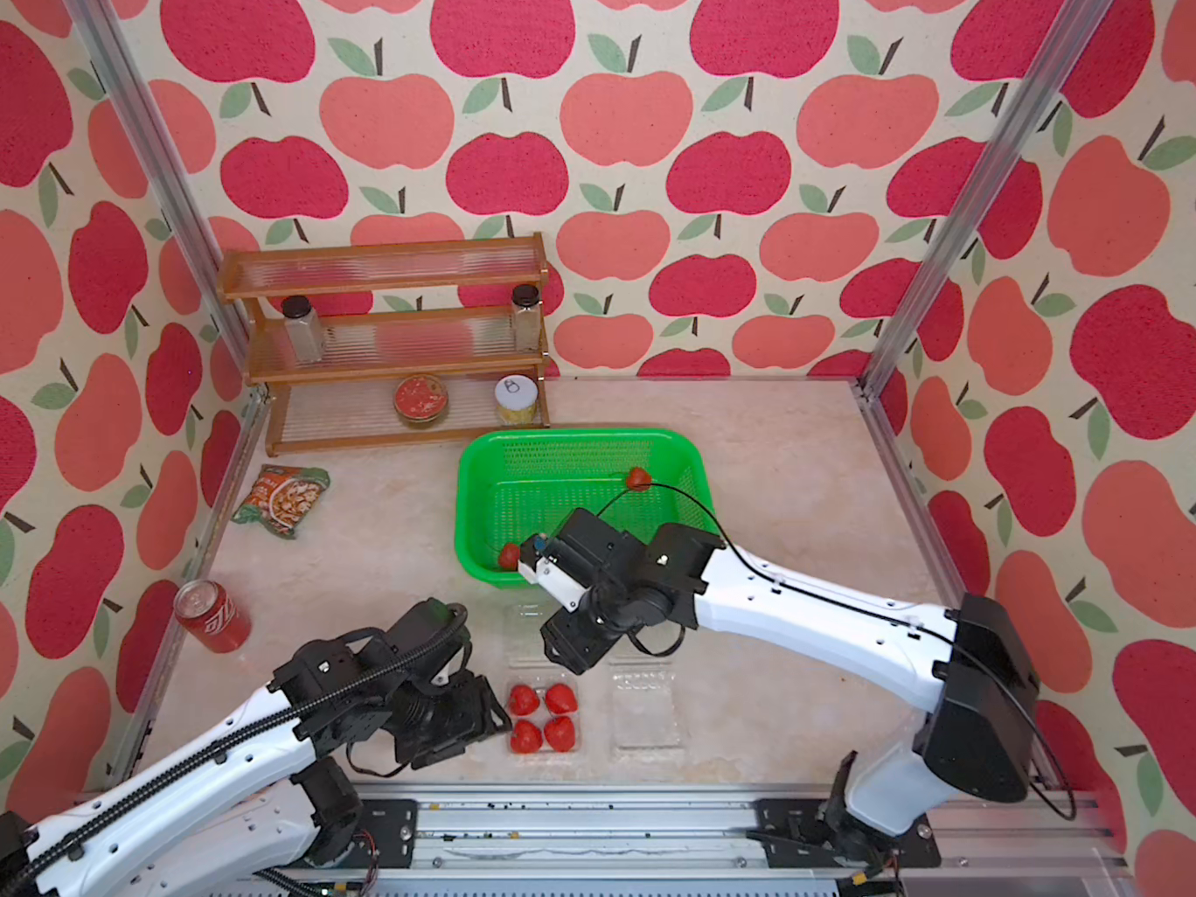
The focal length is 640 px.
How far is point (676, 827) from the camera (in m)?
0.78
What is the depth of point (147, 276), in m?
0.92
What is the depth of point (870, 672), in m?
0.47
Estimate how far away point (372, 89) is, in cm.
87.5
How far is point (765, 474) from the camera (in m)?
1.10
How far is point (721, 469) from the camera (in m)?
1.10
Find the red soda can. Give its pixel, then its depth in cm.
(205, 608), 81.9 cm
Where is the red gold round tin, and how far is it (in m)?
(420, 400), 1.138 m
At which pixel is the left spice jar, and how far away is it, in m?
(299, 313), 0.986 m
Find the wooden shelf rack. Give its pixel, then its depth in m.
(352, 345), 1.168 m
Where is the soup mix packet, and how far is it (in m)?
(282, 498), 1.040 m
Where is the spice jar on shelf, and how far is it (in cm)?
(526, 308), 100.2 cm
